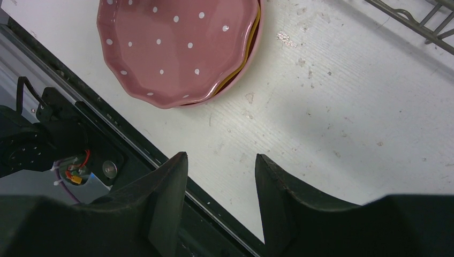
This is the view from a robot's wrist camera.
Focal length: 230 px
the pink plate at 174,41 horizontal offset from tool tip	0.054 m left
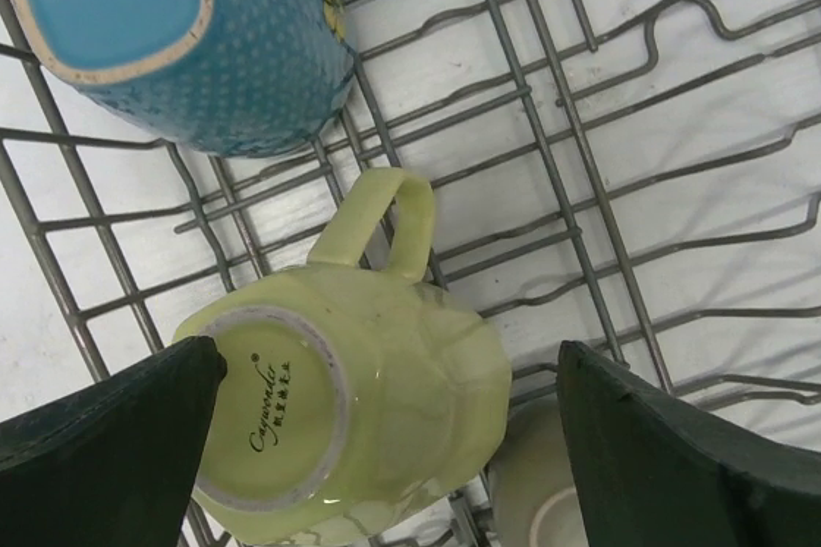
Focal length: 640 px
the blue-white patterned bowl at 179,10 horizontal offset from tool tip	0.047 m left
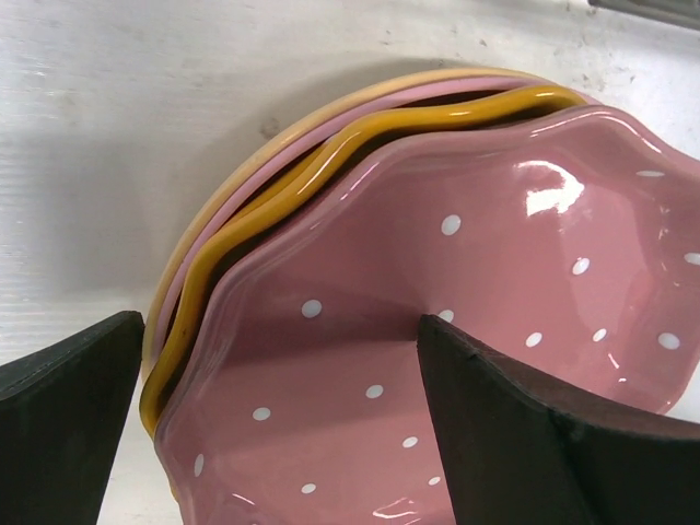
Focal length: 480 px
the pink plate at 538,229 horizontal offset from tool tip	0.078 m right
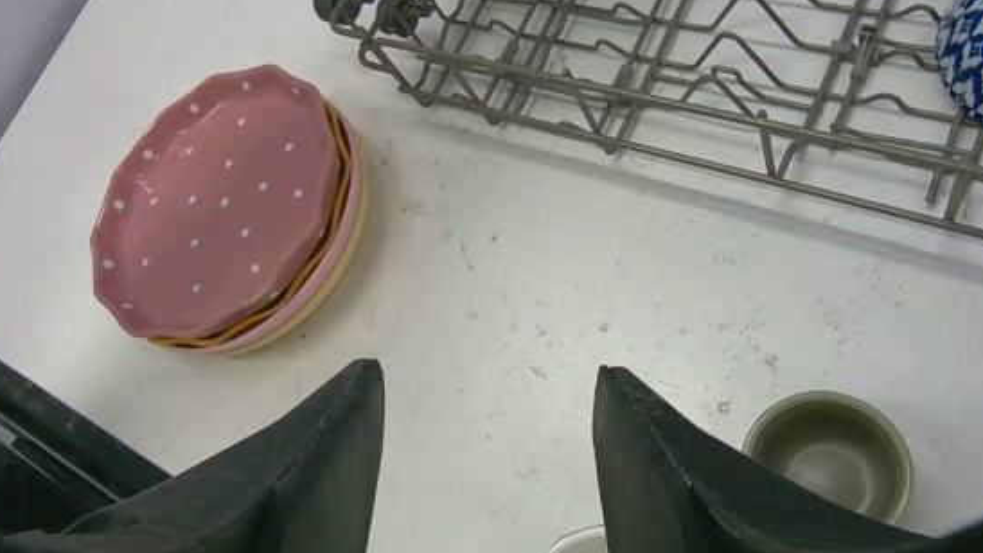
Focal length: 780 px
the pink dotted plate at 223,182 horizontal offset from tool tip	0.182 m left
